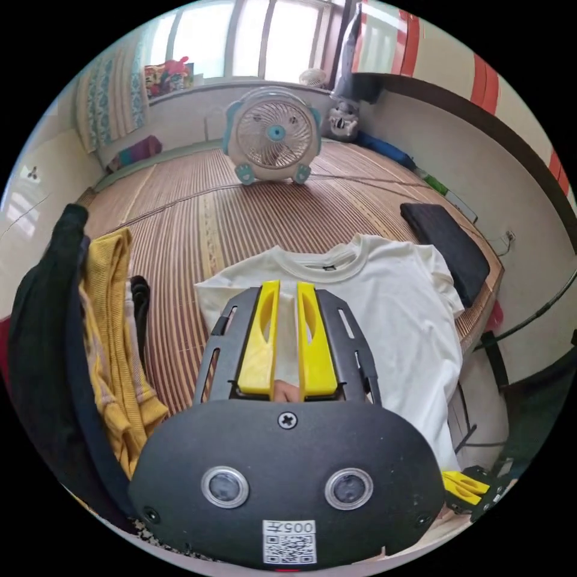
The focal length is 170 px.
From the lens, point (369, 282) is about 31 cm away.
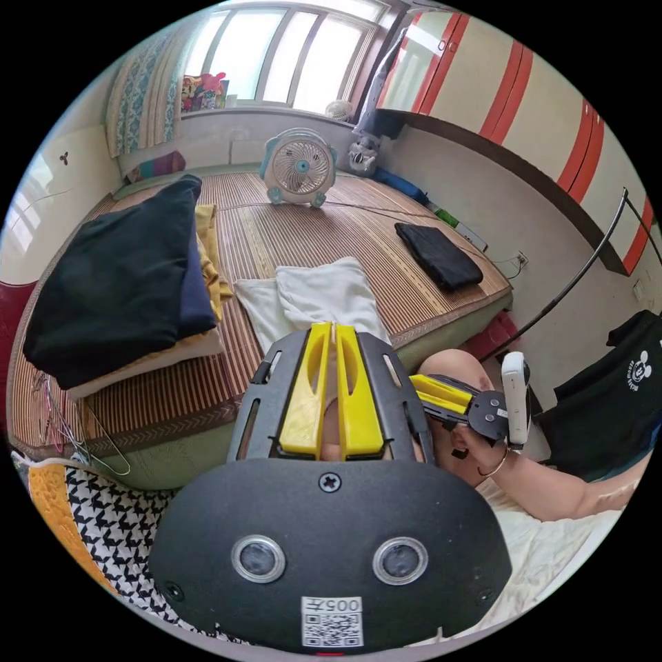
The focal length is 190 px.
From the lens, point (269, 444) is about 6 cm away.
